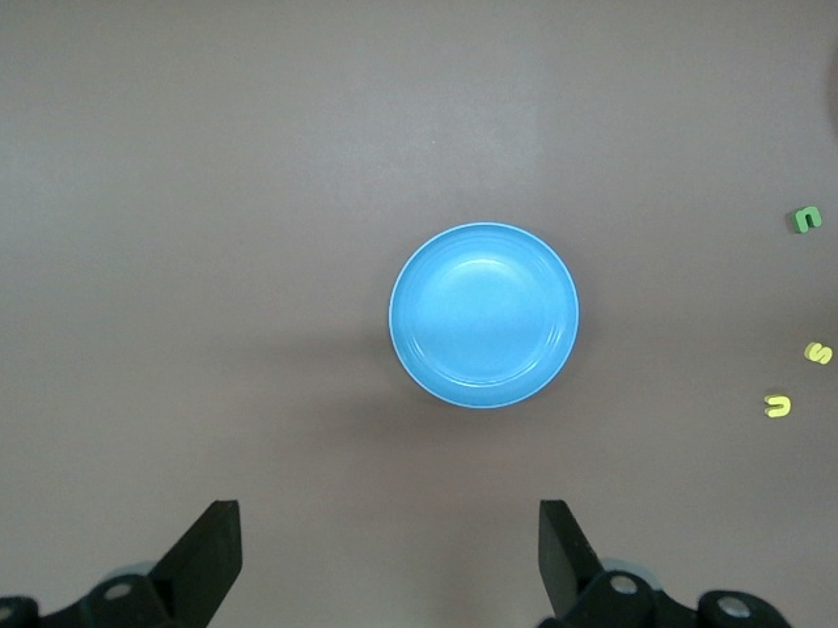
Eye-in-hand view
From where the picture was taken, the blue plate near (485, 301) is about 21 inches away.
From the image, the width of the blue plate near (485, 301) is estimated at 8 inches.
